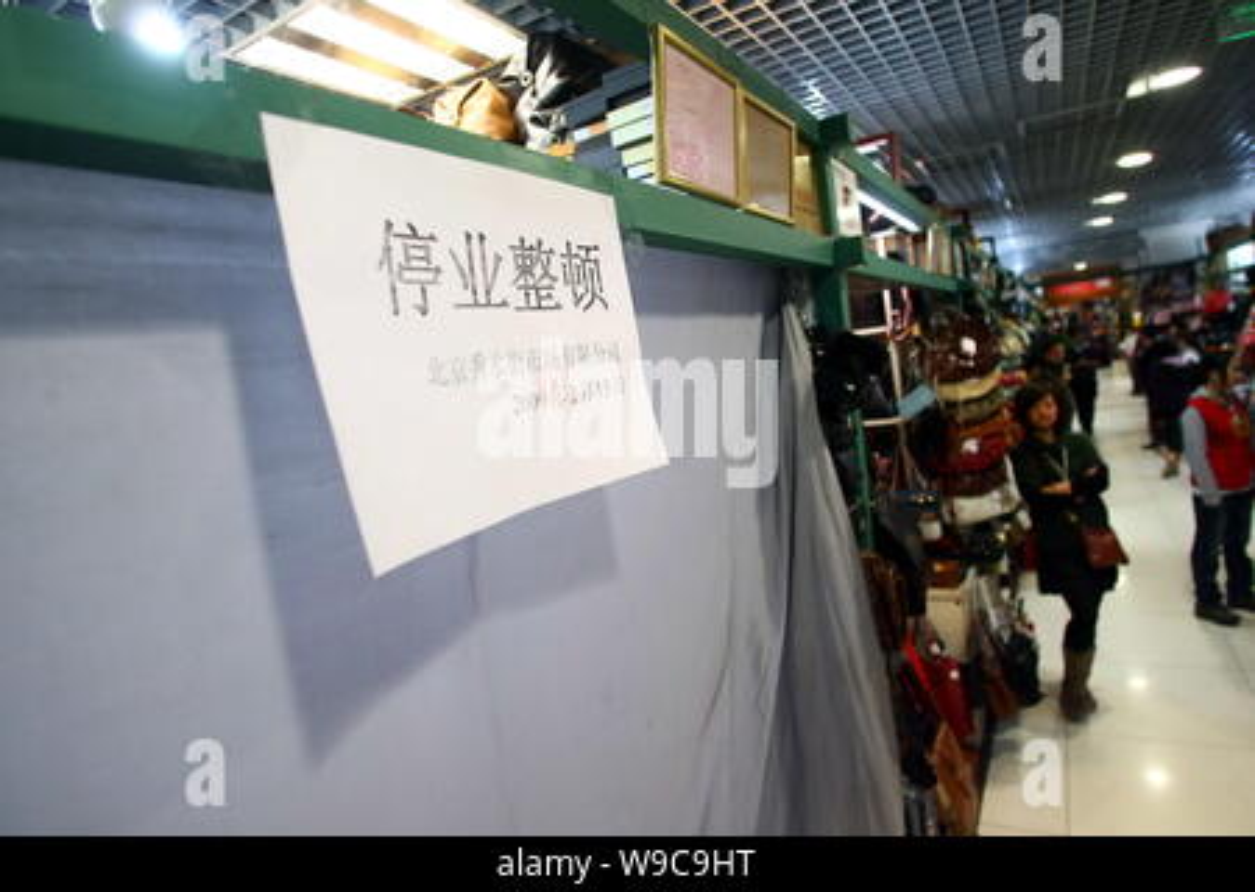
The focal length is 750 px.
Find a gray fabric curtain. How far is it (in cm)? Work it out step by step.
Location: (824, 645)
Endpoints: (790, 305), (840, 834)
Apparent size = sqrt((840 - 790)^2 + (834 - 305)^2) = 531 px
Real size ≈ 145.9 cm
Depth = focal length * real size / apparent size = 750 * 145.9 / 531 = 206.1 cm
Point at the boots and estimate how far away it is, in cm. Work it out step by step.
Location: (1077, 687)
Endpoints: (1077, 650), (1077, 720)
Apparent size = 720 - 650 = 70 px
Real size ≈ 33.1 cm
Depth = focal length * real size / apparent size = 750 * 33.1 / 70 = 354.6 cm
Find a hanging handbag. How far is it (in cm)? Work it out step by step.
Location: (1094, 536)
Endpoints: (1047, 452), (1111, 567)
Apparent size = sqrt((1111 - 1047)^2 + (567 - 452)^2) = 132 px
Real size ≈ 58.9 cm
Depth = focal length * real size / apparent size = 750 * 58.9 / 132 = 334.7 cm
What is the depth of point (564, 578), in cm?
148.9
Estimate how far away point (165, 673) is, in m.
0.992
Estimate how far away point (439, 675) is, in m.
1.257
